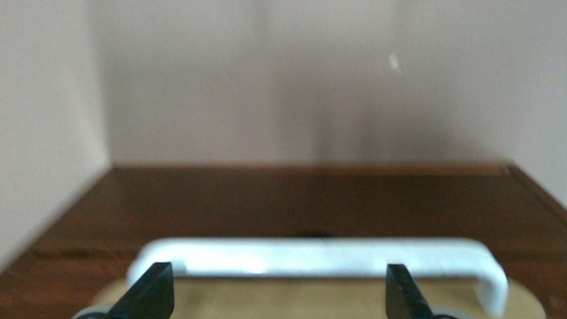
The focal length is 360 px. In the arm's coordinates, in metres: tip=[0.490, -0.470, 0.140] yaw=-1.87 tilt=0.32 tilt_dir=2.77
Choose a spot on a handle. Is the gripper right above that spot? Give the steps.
Handle: at (298, 258)
Going straight down, the gripper lands at: (293, 147)
Gap right in the picture ≈ 0.009 m
Gap up in the picture ≈ 0.012 m (measured in the arm's xy plane; from this camera angle, the point appears below the landing spot)
Picture right, in the arm's axes = (cos(yaw), sin(yaw)) = (cos(-1.87), sin(-1.87)) = (-0.295, -0.956)
Picture up, in the arm's axes = (-sin(yaw), cos(yaw)) = (0.956, -0.295)
Move = gap right × picture right + gap up × picture up = 0.009 × (-0.295, -0.956) + 0.012 × (0.956, -0.295) = (0.009, -0.012) m
Goal = tip + move = (0.490, -0.470) + (0.009, -0.012) = (0.499, -0.482) m
Length of the move = √(0.009² + (-0.012)²) = 0.015 m
Lined up (within 0.02 m)? 0.015 < 0.02, so yes
